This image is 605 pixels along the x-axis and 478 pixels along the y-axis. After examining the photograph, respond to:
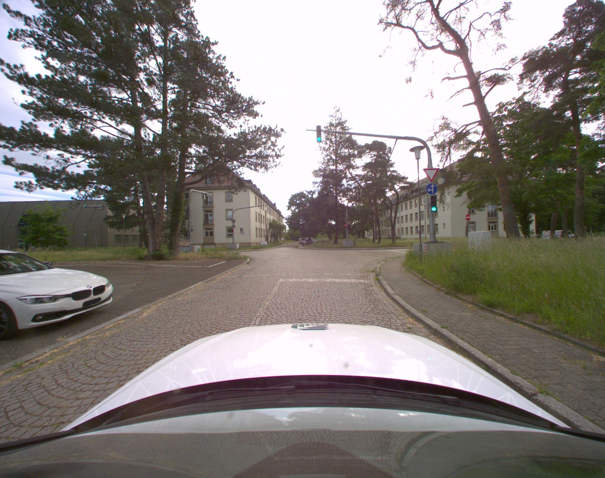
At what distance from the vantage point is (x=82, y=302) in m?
4.37

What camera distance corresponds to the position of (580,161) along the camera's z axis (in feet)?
42.9

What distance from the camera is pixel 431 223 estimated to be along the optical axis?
52628 mm

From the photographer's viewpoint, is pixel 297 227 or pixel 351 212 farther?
pixel 297 227

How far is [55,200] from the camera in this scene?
4466 cm

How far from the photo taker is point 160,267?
12657 mm

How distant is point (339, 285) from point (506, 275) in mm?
4093

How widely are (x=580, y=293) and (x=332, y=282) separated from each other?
5527 mm

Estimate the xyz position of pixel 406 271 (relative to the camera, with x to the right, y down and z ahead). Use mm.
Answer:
(4195, 1394, 9517)

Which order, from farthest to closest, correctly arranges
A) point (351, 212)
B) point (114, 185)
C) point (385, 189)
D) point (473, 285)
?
point (351, 212)
point (385, 189)
point (114, 185)
point (473, 285)

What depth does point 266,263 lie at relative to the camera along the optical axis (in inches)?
553

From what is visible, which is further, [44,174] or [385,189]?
[385,189]

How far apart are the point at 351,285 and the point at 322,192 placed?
104 ft

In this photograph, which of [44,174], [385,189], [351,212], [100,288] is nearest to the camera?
[100,288]

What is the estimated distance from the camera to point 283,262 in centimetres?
1440

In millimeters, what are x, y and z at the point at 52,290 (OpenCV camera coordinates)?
(-4531, 931, 4034)

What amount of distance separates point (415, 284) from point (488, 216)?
50436 mm

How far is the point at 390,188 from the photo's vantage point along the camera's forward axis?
29664mm

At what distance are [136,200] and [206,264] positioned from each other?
3506 cm

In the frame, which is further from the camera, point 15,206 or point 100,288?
point 15,206

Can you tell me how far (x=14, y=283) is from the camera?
387 centimetres

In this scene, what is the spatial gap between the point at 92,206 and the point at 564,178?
2698 inches

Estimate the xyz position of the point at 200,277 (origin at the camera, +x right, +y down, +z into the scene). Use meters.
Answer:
(-4.46, 1.65, 9.49)
